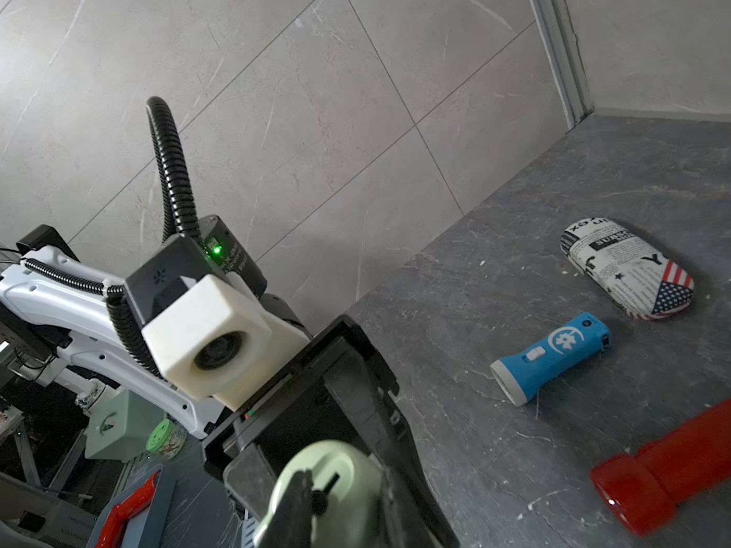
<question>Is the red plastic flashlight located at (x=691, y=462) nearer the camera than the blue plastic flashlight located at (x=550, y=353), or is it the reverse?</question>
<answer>the red plastic flashlight</answer>
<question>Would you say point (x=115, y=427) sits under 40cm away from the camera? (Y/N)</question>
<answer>N</answer>
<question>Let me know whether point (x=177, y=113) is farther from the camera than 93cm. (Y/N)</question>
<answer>N</answer>
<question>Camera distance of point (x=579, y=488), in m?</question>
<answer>about 0.303m</answer>
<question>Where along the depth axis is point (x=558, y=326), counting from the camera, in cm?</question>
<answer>about 41.8cm</answer>
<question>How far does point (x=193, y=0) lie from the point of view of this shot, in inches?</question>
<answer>about 21.0in</answer>
